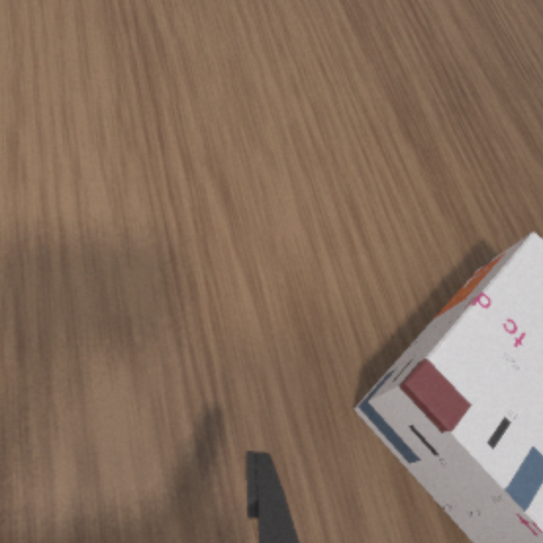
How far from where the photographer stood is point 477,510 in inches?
7.84

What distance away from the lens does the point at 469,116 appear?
305mm

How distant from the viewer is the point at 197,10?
0.276 meters

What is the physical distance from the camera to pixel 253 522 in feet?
0.628

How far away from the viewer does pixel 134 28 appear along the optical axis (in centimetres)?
25.8
